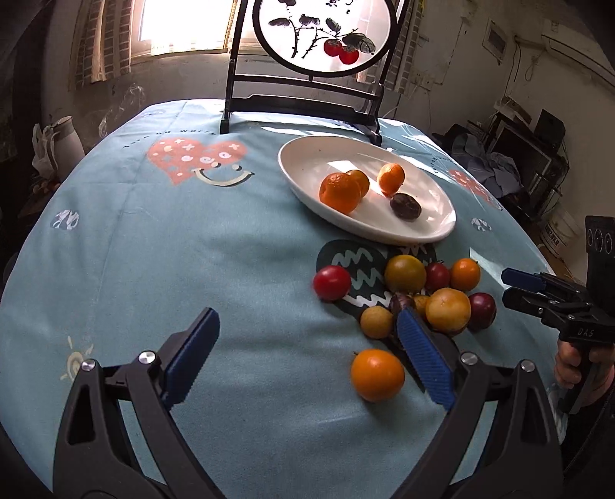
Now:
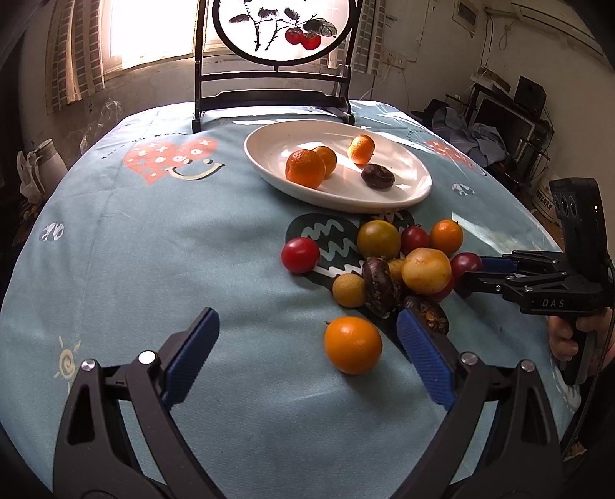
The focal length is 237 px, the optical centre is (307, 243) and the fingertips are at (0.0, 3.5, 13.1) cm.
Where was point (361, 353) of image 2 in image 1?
[383, 383]
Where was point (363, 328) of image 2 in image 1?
[388, 361]
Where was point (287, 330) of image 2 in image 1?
[315, 356]
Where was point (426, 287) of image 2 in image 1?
[447, 326]
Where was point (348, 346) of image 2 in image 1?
[373, 376]
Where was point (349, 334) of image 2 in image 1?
[378, 367]
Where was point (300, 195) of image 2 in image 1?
[332, 219]
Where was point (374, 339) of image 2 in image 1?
[397, 371]
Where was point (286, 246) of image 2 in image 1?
[319, 272]
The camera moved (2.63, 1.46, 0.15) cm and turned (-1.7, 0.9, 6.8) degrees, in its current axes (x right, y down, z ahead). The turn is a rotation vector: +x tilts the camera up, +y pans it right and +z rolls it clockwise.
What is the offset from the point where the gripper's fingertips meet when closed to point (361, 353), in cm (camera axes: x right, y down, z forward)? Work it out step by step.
Match in image 1: (383, 383)
Lens distortion: too large to triangulate
Depth by eye: about 12.2 cm
Right of the camera: about 3.1 cm
Down from the camera: about 6.3 cm
Offset = (right, down, depth) - fingertips = (3.1, 6.3, 12.2) - (0.0, 3.5, 13.1) = (3.1, 2.8, -0.9) cm
Between the fingers? no
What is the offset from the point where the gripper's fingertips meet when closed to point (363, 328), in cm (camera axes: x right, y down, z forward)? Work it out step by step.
Match in image 1: (388, 361)
Lens distortion: too large to triangulate
Depth by eye: about 13.1 cm
Right of the camera: about 3.3 cm
Down from the camera: about 5.0 cm
Offset = (right, down, depth) - fingertips = (3.3, 5.0, 13.1) - (0.0, 3.5, 13.1) = (3.3, 1.5, 0.0) cm
Between the fingers? maybe
